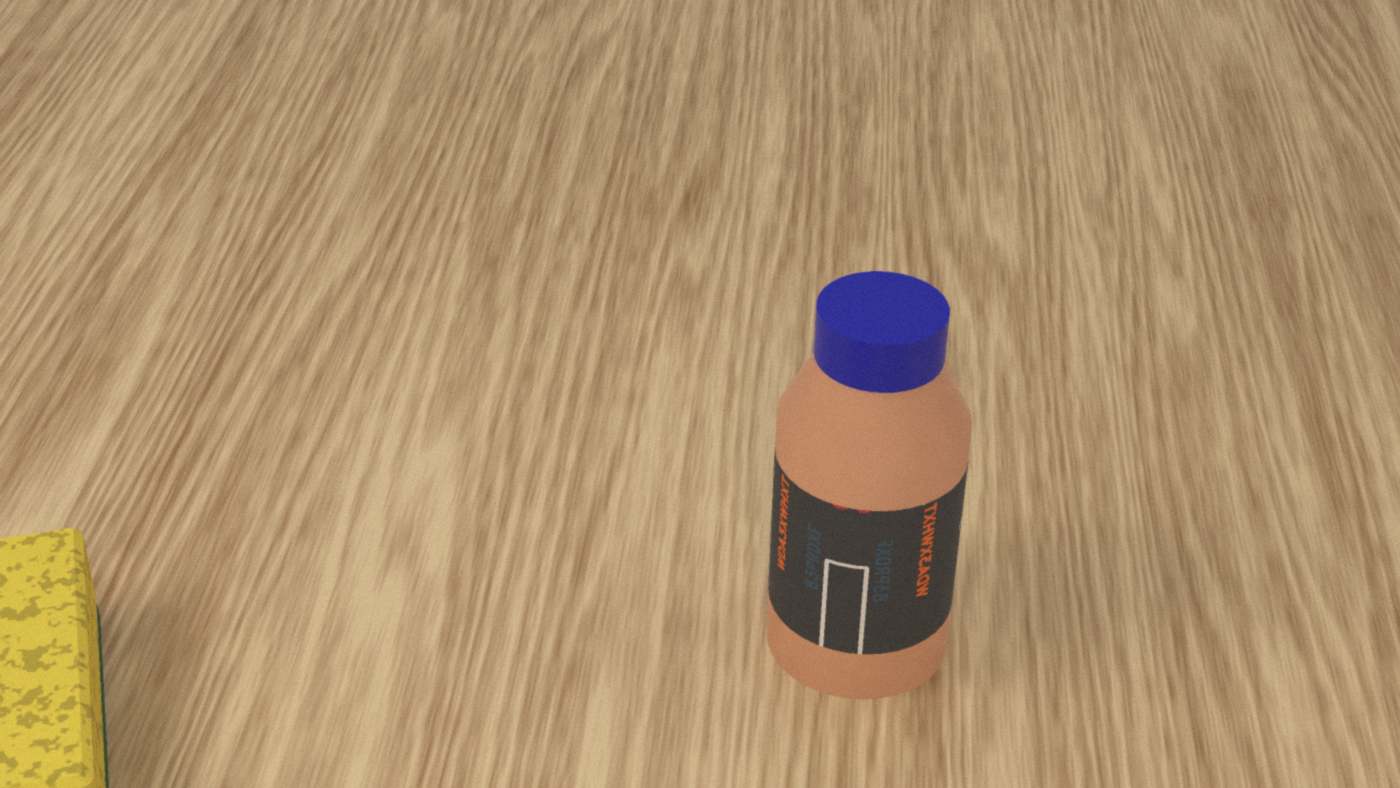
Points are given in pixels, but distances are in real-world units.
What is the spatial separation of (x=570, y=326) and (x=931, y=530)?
0.19 meters

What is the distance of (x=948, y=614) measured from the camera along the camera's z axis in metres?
0.50

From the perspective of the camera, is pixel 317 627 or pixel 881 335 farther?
pixel 317 627

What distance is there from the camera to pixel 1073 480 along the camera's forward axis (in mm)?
573

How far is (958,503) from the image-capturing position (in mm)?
481

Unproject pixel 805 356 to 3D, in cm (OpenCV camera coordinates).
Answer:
(3.2, -1.1, 62.0)

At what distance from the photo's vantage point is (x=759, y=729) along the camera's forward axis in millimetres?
493

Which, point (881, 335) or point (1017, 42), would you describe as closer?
point (881, 335)

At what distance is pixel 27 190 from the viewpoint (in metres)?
0.69

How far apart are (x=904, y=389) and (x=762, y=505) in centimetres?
11.3

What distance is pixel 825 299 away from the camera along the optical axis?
0.46 metres

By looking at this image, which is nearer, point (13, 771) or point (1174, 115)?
point (13, 771)

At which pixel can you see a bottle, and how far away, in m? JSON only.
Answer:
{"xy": [868, 492], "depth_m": 0.464}

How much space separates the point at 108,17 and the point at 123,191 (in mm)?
137

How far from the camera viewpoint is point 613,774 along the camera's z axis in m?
0.48

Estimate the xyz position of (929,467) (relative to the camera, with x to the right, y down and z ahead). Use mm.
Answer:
(52, 17, 464)

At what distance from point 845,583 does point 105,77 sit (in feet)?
1.34

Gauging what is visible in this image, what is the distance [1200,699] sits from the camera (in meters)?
0.50
